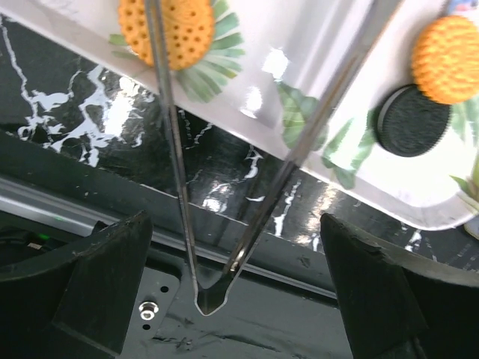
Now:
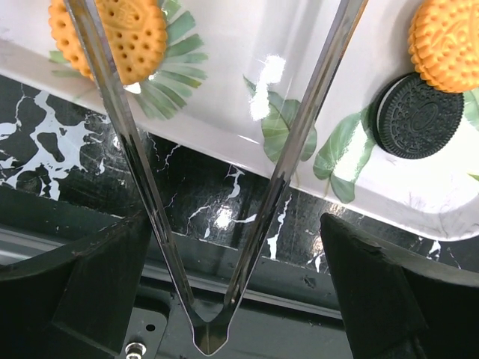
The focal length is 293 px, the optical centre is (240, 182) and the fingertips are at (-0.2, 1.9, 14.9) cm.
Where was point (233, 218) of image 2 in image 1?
[247, 196]
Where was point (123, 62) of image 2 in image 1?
[175, 50]
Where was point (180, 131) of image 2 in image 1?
[215, 114]
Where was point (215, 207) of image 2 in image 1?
[234, 185]
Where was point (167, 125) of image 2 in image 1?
[202, 107]
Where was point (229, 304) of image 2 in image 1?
[228, 274]
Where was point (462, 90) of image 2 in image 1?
[450, 103]
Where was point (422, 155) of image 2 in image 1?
[413, 154]
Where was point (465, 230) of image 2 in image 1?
[442, 222]
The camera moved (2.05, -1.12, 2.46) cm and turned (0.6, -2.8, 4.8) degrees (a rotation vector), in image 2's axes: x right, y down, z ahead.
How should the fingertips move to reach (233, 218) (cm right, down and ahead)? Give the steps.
Same point in image 1: (247, 196)
Lens distortion: small
Without the rotation = (247, 196) rotated by (-0.6, 2.8, -4.8) degrees = (263, 198)
Disparity in x = 263 - 233 = 30 px
Pixels from centre = 263 - 240 = 23 px
Depth = (focal length * move right - pixels from centre * move ahead) / disparity = (293 * 2.05 - 23 * 2.46) / 30 = (600.65 - 56.58) / 30 = 544.07 / 30 = 18.1 cm
Right of the camera = (x - centre x) * depth / focal length = (233 - 240) * 18.1 / 293 = -0.4 cm
Down from the camera = (y - centre y) * depth / focal length = (218 - 182) * 18.1 / 293 = 2.2 cm
Offset = (right, down, depth) - fingertips = (-0.4, 2.2, 18.1) - (-0.2, 1.9, 14.9) = (-0.2, 0.3, 3.2) cm
Is that point where the fingertips would close? no
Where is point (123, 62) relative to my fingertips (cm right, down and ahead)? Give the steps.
Same point in image 1: (175, 50)
Lens distortion: small
Without the rotation = (175, 50) rotated by (-0.6, 2.8, -4.8) degrees = (180, 60)
Disparity in x = 180 - 123 = 57 px
Pixels from centre = 180 - 240 = -60 px
Depth = (focal length * move right - pixels from centre * move ahead) / disparity = (293 * 2.05 - (-60) * 2.46) / 57 = (600.65 - (-147.6)) / 57 = 748.25 / 57 = 13.1 cm
Right of the camera = (x - centre x) * depth / focal length = (123 - 240) * 13.1 / 293 = -5.2 cm
Down from the camera = (y - centre y) * depth / focal length = (62 - 182) * 13.1 / 293 = -5.4 cm
Offset = (right, down, depth) - fingertips = (-5.2, -5.4, 13.1) - (-0.2, 1.9, 14.9) = (-5.0, -7.3, -1.8) cm
Is that point where the fingertips would close? no
